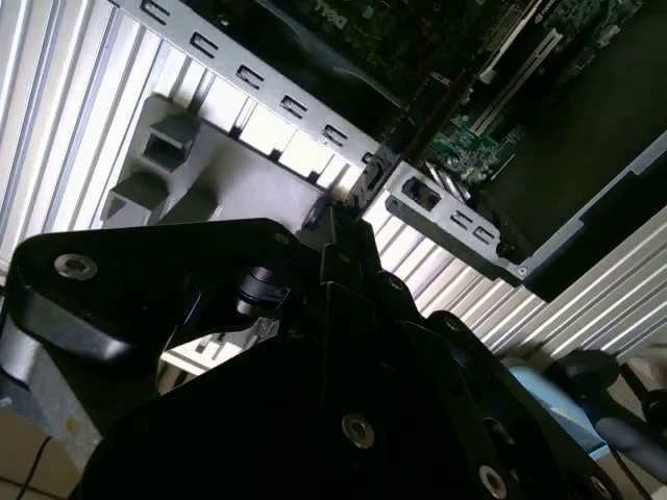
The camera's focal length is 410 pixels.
- If I'm looking through this camera, how far away is the point at (x=437, y=196)?
(A) 20 centimetres
(B) 10 centimetres
- A
- Depth of the ram at (x=416, y=119) from the viewer?
(A) 4 centimetres
(B) 7 centimetres
(C) 15 centimetres
(D) 31 centimetres
- C
- Find the difference in distance from the camera, the point at (x=43, y=200) versus the motherboard at (x=490, y=125).
(A) 4 centimetres
(B) 3 centimetres
(C) 2 centimetres
(D) 7 centimetres
- D
- Which has more distance from the camera: the point at (x=524, y=297) or the point at (x=89, y=270)?
(A) the point at (x=89, y=270)
(B) the point at (x=524, y=297)
- B
- How far away from the viewer does the point at (x=631, y=452) sit?
(A) 28 centimetres
(B) 42 centimetres
(C) 64 centimetres
(D) 98 centimetres
- B
- How far would I have to move to get from the point at (x=200, y=259) to the ram at (x=416, y=119) in a straight line?
(A) 10 centimetres
(B) 5 centimetres
(C) 20 centimetres
- A
- Which lies at a shorter distance from the camera: the point at (x=416, y=174) or the point at (x=200, y=259)?
(A) the point at (x=200, y=259)
(B) the point at (x=416, y=174)
- A
